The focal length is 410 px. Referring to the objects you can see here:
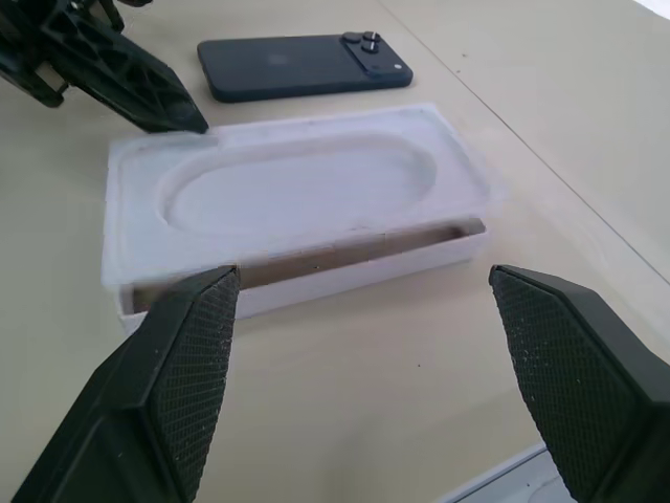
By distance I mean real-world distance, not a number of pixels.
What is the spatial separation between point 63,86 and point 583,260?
283 mm

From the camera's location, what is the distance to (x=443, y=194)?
0.647 ft

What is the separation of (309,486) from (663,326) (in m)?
0.196

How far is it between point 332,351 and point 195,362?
10.9 centimetres

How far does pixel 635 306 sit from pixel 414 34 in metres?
0.316

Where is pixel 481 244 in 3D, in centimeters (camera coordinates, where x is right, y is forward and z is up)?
(8.0, 21.7, 0.3)

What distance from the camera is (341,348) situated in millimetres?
177

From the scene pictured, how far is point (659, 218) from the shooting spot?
26.5 centimetres

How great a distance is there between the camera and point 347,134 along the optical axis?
0.220 m

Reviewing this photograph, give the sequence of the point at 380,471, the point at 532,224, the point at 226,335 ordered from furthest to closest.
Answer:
the point at 532,224
the point at 380,471
the point at 226,335

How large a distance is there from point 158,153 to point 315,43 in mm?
215

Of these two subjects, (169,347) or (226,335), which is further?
(226,335)

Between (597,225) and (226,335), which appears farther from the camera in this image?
(597,225)

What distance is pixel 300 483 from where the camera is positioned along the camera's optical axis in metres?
0.140

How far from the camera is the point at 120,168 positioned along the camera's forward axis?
0.184 metres

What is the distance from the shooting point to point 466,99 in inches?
13.22

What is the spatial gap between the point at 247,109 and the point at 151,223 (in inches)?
5.91

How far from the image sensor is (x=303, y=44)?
0.348 m

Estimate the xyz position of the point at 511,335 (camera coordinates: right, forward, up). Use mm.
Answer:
(41, 93, -19)

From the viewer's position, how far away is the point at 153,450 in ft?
0.194

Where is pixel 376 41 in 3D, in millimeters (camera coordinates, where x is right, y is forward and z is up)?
(41, 360, 184)

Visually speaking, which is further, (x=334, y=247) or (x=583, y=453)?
(x=334, y=247)

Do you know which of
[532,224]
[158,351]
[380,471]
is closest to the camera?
[158,351]
